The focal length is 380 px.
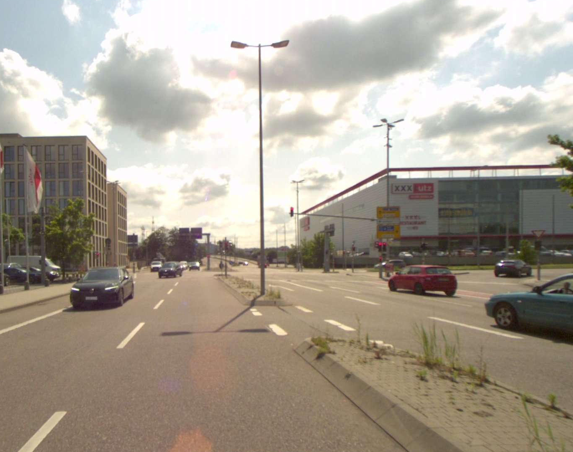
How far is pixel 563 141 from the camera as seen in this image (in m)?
28.8

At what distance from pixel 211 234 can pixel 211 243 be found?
50.3 inches

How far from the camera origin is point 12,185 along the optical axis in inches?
2572

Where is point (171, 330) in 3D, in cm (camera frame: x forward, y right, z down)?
(874, -280, 253)

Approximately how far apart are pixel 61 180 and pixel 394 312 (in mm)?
72537

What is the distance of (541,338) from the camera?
9839 millimetres

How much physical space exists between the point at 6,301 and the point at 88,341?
9917mm

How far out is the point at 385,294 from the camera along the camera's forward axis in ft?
66.8

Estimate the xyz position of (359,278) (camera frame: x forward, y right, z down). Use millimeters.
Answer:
(34807, 5757, 4589)

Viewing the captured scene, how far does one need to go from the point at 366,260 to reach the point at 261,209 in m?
65.7

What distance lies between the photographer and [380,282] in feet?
101

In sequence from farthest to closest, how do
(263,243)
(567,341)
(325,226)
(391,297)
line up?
(325,226)
(391,297)
(263,243)
(567,341)

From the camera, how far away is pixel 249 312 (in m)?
11.9

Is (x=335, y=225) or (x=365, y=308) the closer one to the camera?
(x=365, y=308)

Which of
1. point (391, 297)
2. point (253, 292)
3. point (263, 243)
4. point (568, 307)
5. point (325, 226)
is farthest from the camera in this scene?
point (325, 226)

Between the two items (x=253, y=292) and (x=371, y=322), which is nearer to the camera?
(x=371, y=322)

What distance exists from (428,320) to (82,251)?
28806 mm

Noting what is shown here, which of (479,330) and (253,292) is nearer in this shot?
(479,330)

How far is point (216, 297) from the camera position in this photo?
54.8 ft

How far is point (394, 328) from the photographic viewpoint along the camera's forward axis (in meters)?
10.1

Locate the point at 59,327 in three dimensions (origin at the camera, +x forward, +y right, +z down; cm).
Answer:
(906, -615, 271)

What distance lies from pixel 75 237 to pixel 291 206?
18558mm

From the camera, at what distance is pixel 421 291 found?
19929 millimetres
